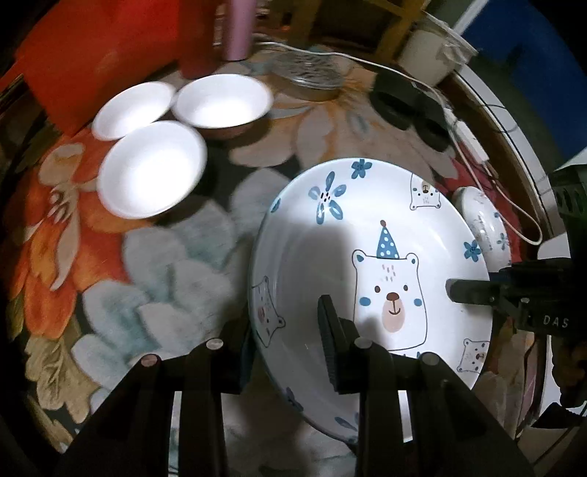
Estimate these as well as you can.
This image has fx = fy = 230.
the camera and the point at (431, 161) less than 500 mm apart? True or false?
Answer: true
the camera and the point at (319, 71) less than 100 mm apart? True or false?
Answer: false
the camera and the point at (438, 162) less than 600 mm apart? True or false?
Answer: true
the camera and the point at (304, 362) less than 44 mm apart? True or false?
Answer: false
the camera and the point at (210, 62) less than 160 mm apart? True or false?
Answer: false
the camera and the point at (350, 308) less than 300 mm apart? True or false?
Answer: true
